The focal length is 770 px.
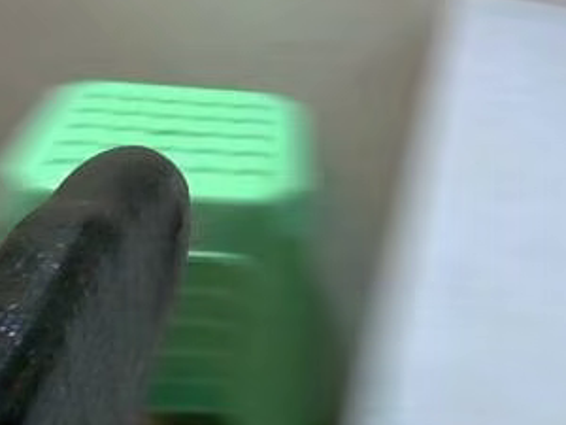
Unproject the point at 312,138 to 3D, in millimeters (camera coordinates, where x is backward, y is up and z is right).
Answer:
(-969, 94, 39)

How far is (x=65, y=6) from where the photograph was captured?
3.136ft

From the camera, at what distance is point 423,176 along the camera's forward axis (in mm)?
380

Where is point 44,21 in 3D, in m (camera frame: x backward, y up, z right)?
(-0.971, 0.240, -0.297)

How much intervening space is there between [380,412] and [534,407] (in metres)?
0.049

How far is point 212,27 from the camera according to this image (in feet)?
3.047

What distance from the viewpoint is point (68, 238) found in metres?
0.074

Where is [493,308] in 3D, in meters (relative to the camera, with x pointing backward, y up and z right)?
(-0.280, -0.035, 0.078)

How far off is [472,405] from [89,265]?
0.186 metres

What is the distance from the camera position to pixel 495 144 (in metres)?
0.433

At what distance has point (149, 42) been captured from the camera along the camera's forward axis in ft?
3.131

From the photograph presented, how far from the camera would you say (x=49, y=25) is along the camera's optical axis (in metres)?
0.971

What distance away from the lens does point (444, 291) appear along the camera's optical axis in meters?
0.287

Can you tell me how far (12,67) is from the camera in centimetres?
101.0
